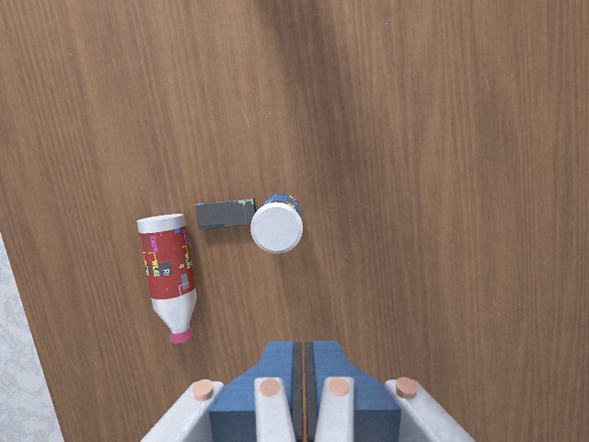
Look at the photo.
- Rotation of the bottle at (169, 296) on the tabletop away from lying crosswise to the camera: 84°
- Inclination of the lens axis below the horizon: 81°
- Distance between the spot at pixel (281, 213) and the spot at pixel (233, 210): 0.141m
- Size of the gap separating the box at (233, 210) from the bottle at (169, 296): 0.018m
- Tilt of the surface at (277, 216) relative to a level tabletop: 0°
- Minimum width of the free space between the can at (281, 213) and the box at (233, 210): 0.010m
